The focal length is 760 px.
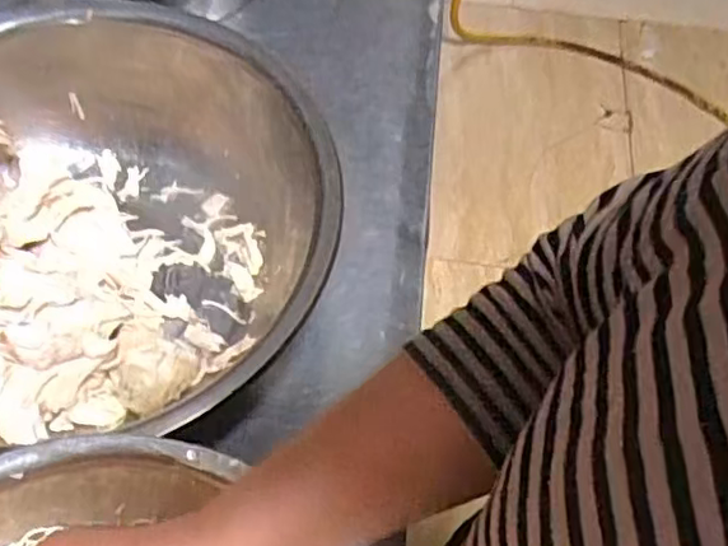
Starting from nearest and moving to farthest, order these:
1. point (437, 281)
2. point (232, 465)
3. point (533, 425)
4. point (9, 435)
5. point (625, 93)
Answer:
point (533, 425) < point (232, 465) < point (9, 435) < point (437, 281) < point (625, 93)

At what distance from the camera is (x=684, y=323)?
0.806 ft

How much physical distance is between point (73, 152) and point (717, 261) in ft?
1.778

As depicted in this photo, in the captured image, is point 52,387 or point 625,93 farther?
point 625,93

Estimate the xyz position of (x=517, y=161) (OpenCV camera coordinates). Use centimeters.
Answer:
(34.3, -25.2, 177.7)

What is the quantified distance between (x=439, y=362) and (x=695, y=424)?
14.7cm

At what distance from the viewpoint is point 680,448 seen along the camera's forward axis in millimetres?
226

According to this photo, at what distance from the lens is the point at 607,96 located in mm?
1880

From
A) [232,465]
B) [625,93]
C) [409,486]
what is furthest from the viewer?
[625,93]

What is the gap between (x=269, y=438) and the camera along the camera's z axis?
1.779 ft

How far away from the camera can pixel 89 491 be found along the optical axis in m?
0.428

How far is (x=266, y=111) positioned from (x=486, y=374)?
1.068 ft

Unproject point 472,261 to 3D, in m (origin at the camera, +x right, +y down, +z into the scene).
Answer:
(0.238, -0.024, 1.729)

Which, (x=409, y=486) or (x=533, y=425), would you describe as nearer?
(x=533, y=425)

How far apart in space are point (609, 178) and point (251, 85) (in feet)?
4.851

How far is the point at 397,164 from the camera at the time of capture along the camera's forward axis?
0.698 metres

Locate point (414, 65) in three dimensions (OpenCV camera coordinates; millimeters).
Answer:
(48, -206, 775)

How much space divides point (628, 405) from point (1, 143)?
517 millimetres

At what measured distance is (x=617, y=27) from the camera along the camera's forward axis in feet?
7.085

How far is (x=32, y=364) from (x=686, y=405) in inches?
16.97

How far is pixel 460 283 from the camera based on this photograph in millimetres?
1704

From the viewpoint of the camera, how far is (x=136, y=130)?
0.644m

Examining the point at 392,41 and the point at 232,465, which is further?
the point at 392,41
